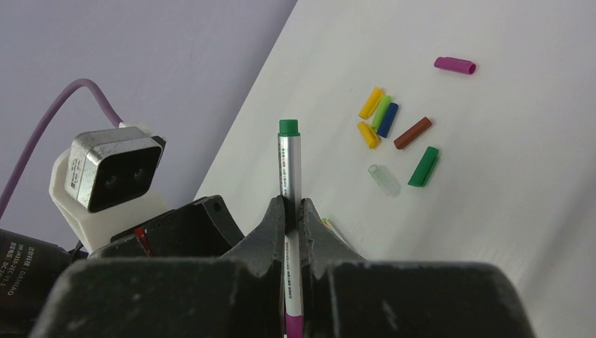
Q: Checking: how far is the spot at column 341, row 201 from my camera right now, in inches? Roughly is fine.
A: Somewhere near 14 inches.
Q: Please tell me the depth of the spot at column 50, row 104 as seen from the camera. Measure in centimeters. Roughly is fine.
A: About 56 centimeters.
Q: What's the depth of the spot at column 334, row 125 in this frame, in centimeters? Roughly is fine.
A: Looks like 42 centimeters.
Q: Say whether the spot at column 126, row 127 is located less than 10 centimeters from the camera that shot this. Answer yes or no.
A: No
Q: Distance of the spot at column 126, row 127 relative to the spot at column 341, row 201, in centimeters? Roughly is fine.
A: Straight line: 25 centimeters.
